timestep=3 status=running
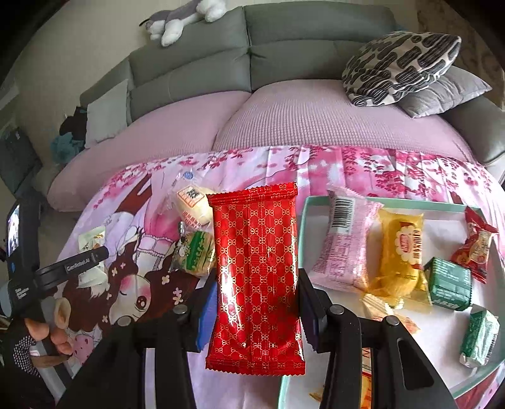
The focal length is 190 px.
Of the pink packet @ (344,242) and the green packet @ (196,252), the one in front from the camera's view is the pink packet.
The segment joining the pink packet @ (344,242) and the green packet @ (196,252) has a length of 14.9 centimetres.
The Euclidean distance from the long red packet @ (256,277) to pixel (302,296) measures 2.7 centimetres.
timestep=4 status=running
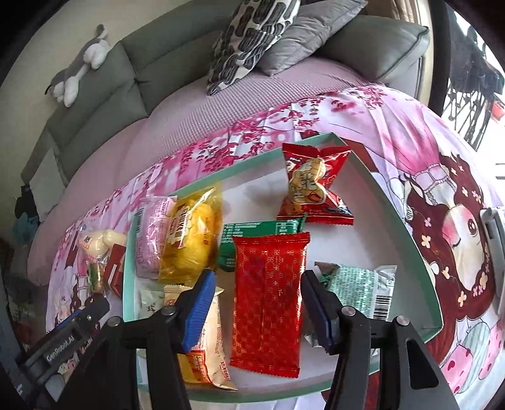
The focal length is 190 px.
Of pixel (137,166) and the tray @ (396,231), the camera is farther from pixel (137,166).
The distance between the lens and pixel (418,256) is 11.1 centimetres.
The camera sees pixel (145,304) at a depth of 18.0 centimetres.
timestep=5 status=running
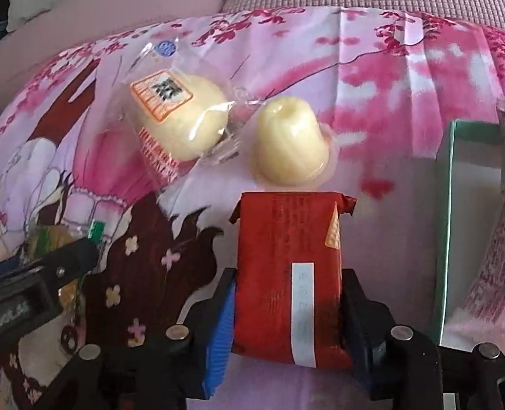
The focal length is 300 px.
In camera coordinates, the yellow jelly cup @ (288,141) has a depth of 12.7 centimetres.
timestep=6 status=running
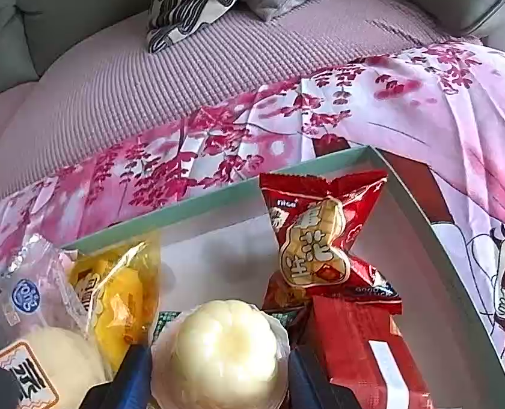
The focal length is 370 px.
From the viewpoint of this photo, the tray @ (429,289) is 17.6 centimetres away.
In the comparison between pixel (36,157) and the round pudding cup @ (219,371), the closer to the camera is the round pudding cup @ (219,371).
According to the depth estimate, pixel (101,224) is 28.2 centimetres from the camera.
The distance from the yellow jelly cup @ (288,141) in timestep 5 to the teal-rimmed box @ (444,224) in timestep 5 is 7.3 centimetres.
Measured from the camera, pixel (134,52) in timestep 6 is 49.7 centimetres away.
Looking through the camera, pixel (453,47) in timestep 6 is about 34.9 centimetres away.
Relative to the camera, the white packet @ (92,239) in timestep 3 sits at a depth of 20.7 centimetres.
